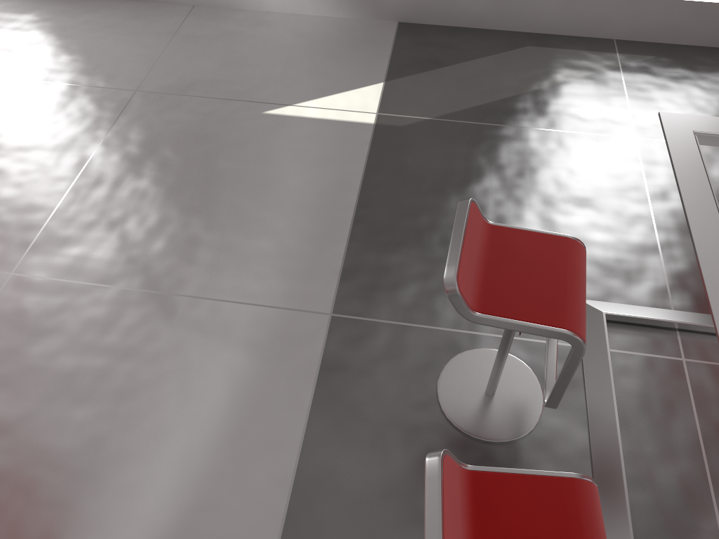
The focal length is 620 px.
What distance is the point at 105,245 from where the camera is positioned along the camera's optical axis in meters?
2.99

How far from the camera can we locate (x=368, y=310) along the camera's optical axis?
2746mm

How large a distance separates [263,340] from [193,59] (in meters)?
2.31

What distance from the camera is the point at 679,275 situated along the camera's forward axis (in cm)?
288

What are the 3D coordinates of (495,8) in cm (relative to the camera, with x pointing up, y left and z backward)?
(178, -92, -423)

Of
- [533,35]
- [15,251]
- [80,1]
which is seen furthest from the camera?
[80,1]

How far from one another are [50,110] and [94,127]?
1.14 feet

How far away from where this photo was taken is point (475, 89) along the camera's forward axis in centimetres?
386

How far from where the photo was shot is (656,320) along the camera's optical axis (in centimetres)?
266

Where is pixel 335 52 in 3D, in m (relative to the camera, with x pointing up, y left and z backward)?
(1.44, 0.16, -4.14)

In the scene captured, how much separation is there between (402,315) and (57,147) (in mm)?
2211

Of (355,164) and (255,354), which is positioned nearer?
(255,354)

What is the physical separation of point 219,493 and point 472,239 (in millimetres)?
1261

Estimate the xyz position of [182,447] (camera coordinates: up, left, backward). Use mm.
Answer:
(-665, 663, -2328)

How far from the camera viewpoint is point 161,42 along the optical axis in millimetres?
4217

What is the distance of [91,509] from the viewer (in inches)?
85.7

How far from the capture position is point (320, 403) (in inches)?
96.3

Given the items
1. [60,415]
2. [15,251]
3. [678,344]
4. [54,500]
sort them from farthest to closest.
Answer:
[15,251], [678,344], [60,415], [54,500]

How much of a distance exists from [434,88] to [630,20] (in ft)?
4.81

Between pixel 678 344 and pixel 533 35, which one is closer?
pixel 678 344

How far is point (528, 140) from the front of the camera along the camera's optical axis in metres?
3.53

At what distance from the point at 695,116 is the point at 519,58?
89.4 inches

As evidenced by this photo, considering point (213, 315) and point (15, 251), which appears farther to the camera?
point (15, 251)
